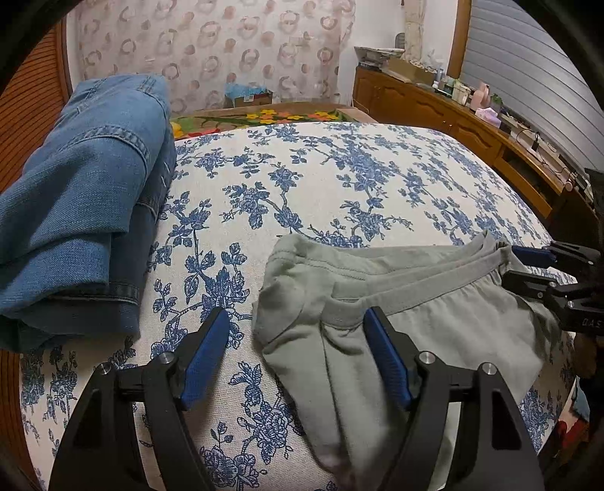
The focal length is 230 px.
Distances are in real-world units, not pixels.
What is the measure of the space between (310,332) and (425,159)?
11.29 inches

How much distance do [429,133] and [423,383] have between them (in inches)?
17.58

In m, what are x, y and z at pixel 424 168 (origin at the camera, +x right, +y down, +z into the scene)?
(0.163, -0.108, 0.249)

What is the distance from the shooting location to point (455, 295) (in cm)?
12.6

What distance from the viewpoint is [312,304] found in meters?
0.112

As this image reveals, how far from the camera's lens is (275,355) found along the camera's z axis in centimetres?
10.4

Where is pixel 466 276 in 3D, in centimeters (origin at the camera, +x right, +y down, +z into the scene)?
(12.1, 1.6, 13.4)

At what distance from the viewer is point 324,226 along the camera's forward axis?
171 millimetres

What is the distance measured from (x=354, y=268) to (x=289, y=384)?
7.7 centimetres

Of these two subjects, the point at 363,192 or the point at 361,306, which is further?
the point at 363,192

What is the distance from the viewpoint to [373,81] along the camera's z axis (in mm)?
1491

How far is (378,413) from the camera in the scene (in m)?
0.081

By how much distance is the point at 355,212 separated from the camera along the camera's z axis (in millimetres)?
183

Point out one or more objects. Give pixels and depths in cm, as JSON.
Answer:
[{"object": "wooden sideboard", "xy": [472, 125], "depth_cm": 89.8}, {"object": "bed", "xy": [339, 181], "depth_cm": 20.8}]

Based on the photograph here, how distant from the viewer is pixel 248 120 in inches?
38.95

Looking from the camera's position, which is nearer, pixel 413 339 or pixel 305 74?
pixel 413 339

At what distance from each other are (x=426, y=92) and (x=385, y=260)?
5.424 feet

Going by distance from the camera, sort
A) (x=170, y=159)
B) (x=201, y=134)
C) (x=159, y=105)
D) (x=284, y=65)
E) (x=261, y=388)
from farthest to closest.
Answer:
(x=284, y=65) → (x=201, y=134) → (x=170, y=159) → (x=159, y=105) → (x=261, y=388)
